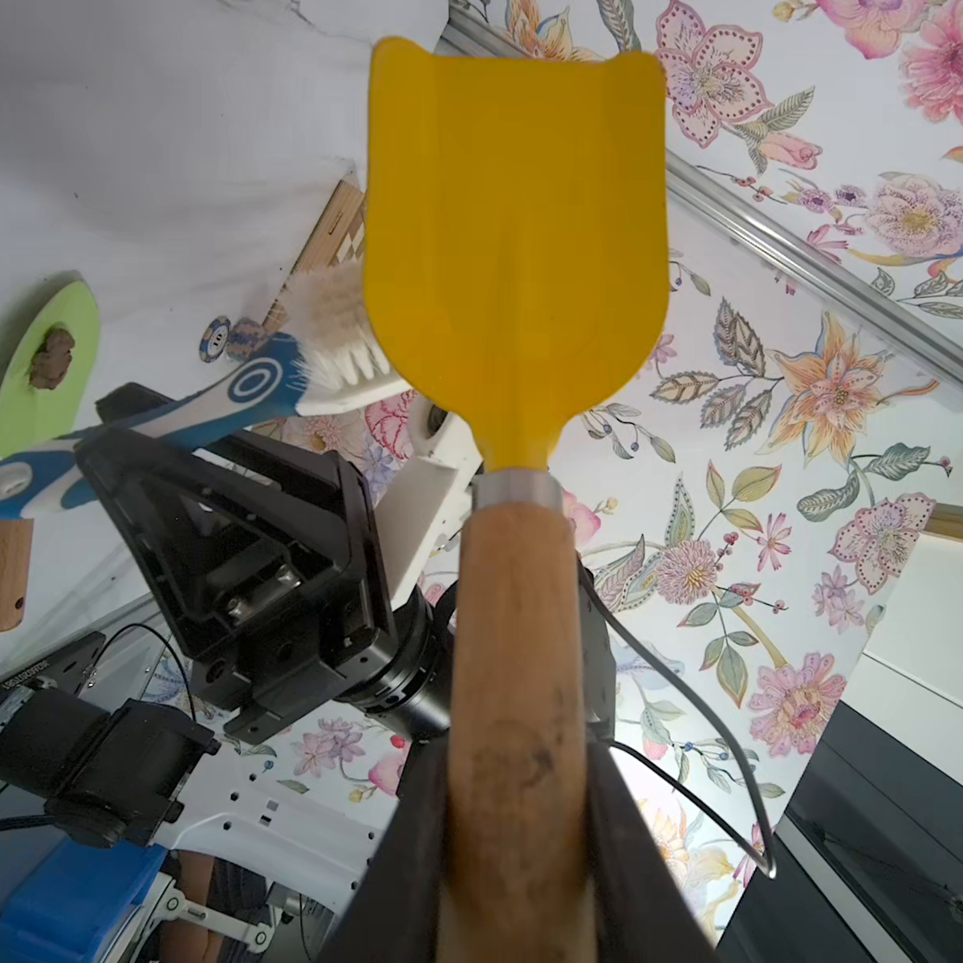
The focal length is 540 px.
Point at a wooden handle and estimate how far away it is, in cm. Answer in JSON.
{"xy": [520, 908], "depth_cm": 6.7}
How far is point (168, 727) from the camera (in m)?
0.432
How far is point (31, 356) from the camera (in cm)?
27.7
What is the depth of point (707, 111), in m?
0.649
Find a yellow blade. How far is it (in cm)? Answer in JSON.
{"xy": [515, 262], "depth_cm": 10.7}
